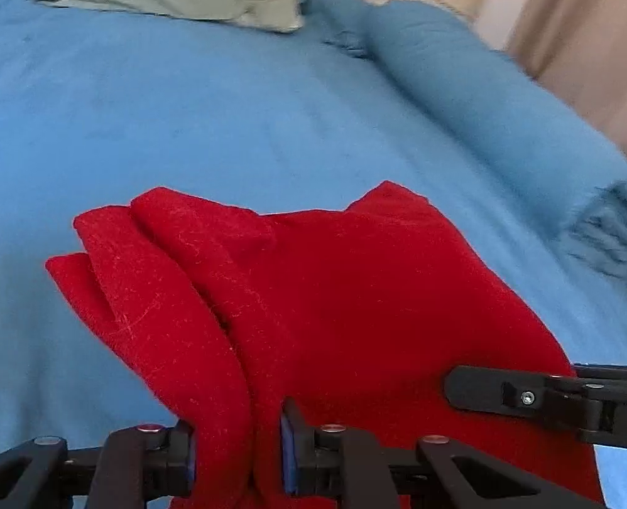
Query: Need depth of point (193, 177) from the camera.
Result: 43.8 centimeters.
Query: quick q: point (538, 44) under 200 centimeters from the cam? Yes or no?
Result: Yes.
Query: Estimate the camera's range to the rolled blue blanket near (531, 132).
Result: 72.4 centimeters.
